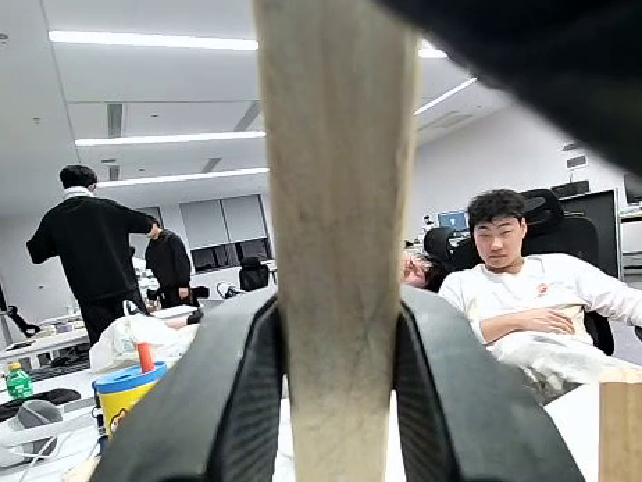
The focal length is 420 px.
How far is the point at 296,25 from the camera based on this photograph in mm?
64

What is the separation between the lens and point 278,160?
0.070 metres

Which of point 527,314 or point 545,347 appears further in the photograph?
point 527,314

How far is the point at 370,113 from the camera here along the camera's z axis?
0.067 m

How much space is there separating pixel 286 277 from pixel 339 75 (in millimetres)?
35

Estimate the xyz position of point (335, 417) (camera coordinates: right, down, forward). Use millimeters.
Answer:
(3, 37, 87)

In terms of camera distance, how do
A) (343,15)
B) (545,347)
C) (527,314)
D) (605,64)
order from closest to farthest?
(605,64) → (343,15) → (545,347) → (527,314)

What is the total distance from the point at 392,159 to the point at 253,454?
52 millimetres

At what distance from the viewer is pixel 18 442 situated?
82.7 cm

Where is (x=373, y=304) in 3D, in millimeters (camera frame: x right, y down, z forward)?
(10, 12, 77)

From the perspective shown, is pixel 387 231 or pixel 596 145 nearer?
pixel 596 145

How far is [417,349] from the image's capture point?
0.068 metres

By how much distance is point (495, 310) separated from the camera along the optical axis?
1316mm

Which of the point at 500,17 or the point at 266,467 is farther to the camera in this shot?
the point at 266,467

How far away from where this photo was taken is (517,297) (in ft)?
4.300

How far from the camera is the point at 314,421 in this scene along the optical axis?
0.285 feet

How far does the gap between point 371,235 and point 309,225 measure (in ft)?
0.036

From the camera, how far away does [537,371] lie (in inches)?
32.13

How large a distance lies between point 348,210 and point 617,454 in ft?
0.568

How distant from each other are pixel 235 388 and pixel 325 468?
4.4 cm

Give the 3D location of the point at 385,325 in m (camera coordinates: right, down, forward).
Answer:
(0.012, 0.016, 0.078)

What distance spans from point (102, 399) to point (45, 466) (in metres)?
0.491

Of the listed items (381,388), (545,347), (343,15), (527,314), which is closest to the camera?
(343,15)
